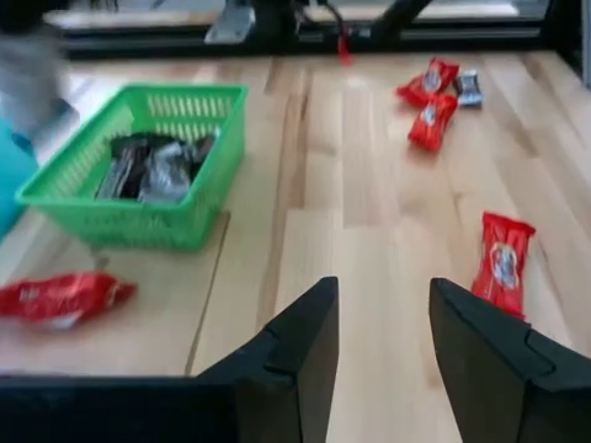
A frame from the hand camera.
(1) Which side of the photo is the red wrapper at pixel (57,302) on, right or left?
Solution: Left.
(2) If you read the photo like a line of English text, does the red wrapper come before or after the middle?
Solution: Before.
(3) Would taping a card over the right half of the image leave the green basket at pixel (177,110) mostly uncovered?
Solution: Yes.
